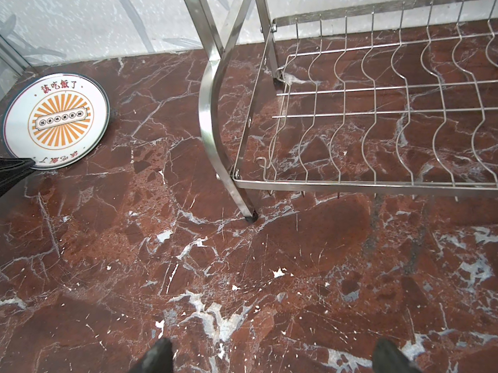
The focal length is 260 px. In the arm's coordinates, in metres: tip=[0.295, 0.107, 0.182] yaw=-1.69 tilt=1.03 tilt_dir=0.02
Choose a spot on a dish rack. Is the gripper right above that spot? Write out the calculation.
Dish rack: at (363, 87)
Spot straight below the gripper: (308, 362)
Error right in the image ≈ 0.106 m
Error up in the image ≈ 0.325 m
Image right, in the arm's axes = (cos(yaw), sin(yaw)) = (cos(-1.69), sin(-1.69)) = (-0.119, -0.993)
Image up, in the arm's axes = (-sin(yaw), cos(yaw)) = (0.993, -0.119)
Move = error right · image right + error up · image up = 0.106 · (-0.119, -0.993) + 0.325 · (0.993, -0.119) = (0.310, -0.144) m
New position = tip + move = (0.295, 0.107) + (0.310, -0.144) = (0.605, -0.037) m
Distance to move = √(0.310² + (-0.144)²) = 0.342 m
Lined up (within 0.02 m)? 0.342 ≥ 0.02, so no
